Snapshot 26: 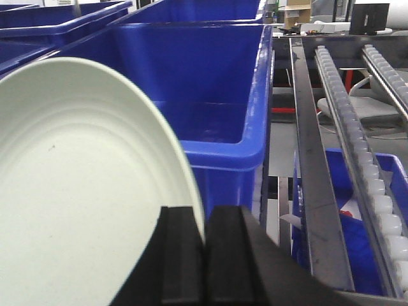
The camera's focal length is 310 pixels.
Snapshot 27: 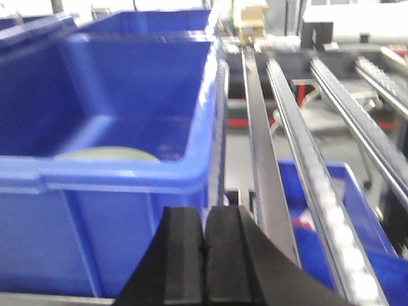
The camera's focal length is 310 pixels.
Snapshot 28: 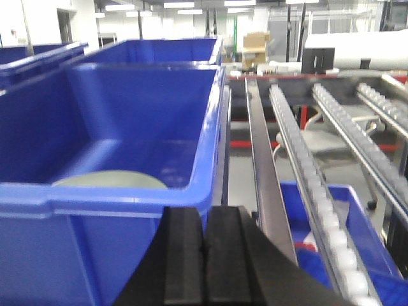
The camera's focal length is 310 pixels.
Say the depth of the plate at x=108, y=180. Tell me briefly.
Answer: 19.9 inches, roughly.
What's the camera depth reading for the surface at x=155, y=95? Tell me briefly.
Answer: It's 26.7 inches away.
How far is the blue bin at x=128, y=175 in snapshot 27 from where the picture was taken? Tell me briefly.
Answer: The blue bin at x=128, y=175 in snapshot 27 sits about 9.1 inches away.
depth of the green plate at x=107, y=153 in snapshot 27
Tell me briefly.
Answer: Estimated at 19.9 inches.
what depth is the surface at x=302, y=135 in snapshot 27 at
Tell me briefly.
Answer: Its depth is about 25.0 inches.
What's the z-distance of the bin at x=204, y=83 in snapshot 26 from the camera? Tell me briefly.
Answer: Maybe 28.8 inches.
